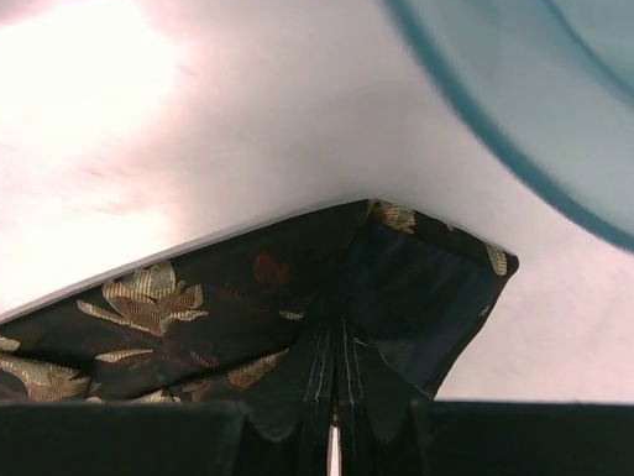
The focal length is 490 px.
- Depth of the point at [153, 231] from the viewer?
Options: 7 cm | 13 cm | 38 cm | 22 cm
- 13 cm
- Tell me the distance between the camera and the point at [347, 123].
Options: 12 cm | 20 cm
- 12 cm
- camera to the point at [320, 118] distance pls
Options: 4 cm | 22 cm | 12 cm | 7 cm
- 12 cm
